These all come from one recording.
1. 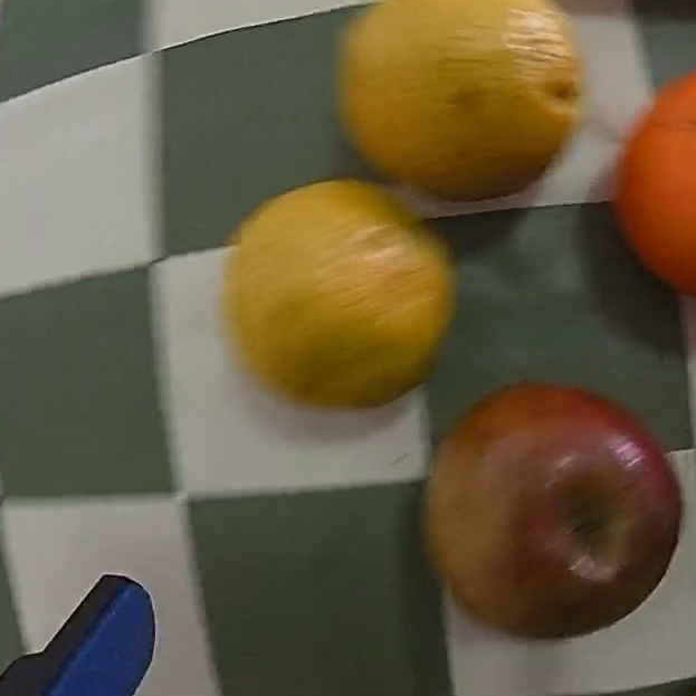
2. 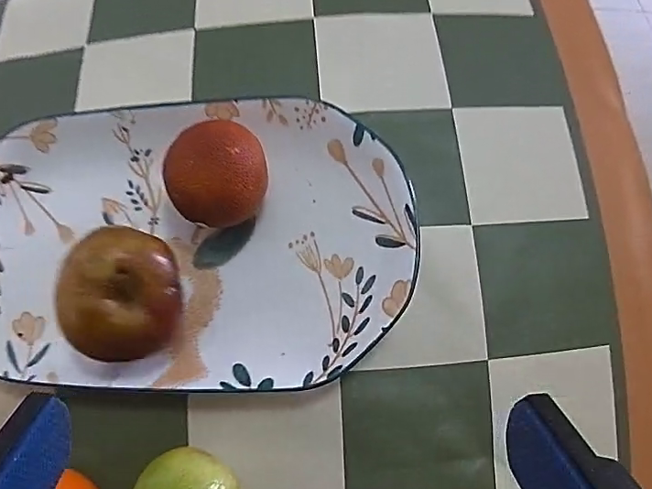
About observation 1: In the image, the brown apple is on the right.
